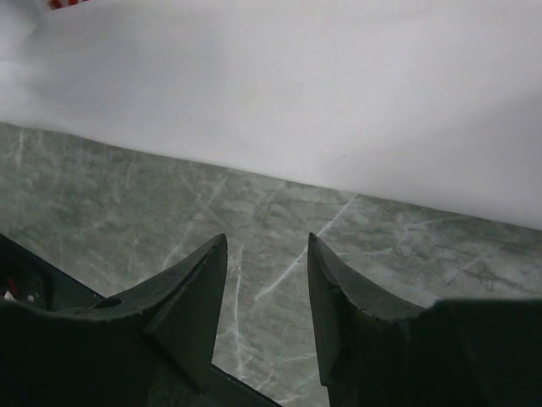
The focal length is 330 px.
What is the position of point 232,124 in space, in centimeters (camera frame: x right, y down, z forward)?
(-3.0, -5.2, 22.1)

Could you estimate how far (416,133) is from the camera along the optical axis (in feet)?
0.583

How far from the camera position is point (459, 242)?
7.40 inches

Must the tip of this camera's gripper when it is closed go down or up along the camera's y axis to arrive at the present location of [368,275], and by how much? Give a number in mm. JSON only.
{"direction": "down", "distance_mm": 30}

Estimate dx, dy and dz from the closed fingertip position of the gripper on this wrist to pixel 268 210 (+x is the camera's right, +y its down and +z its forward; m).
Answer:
(-0.001, -0.012, 0.086)

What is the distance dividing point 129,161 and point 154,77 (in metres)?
0.079

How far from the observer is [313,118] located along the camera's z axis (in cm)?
19.8

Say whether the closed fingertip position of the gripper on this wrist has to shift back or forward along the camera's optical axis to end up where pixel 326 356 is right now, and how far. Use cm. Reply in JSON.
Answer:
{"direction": "back", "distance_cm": 5.9}

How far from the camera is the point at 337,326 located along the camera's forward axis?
72 millimetres

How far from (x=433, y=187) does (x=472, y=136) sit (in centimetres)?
3.2

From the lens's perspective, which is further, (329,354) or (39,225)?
(39,225)

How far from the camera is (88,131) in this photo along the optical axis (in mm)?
261

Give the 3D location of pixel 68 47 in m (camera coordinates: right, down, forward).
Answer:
(-0.162, -0.119, 0.255)

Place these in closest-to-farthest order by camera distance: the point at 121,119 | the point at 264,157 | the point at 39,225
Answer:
the point at 264,157 < the point at 121,119 < the point at 39,225

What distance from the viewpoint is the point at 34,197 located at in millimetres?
359

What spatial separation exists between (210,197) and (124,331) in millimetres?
204

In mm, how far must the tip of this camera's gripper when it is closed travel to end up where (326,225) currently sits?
80

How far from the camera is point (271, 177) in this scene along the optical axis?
0.226m

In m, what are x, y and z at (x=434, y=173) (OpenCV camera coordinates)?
(0.086, -0.016, 0.181)

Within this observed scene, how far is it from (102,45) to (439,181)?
25.0 centimetres

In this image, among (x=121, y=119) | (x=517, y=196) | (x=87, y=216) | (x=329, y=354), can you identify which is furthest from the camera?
(x=87, y=216)

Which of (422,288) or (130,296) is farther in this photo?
(422,288)

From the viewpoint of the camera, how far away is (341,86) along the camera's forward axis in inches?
7.30

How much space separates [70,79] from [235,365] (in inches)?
11.26

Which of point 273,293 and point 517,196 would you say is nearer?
point 517,196

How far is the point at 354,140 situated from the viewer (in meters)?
0.193

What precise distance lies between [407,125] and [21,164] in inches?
14.95
